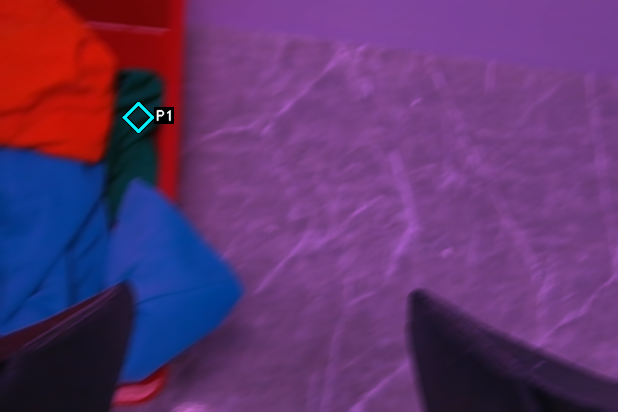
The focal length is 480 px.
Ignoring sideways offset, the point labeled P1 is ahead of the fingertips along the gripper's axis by 28.5 centimetres.
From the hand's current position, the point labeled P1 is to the left.
